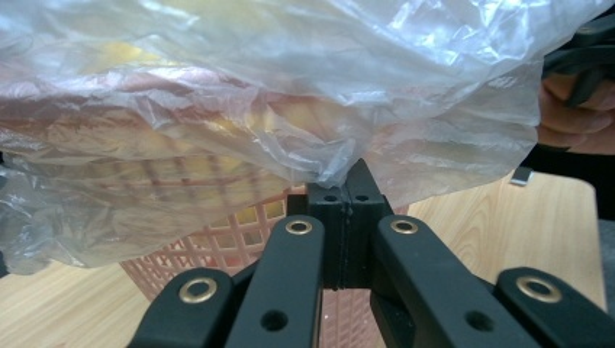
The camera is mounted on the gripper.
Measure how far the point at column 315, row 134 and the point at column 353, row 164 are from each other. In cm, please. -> 2 centimeters
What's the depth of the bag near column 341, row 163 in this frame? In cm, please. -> 10 centimeters
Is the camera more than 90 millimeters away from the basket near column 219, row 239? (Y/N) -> Y
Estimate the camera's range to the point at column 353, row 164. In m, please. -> 0.11 meters
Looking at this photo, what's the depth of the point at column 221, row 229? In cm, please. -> 15 centimeters
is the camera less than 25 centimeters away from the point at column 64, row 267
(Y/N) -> N
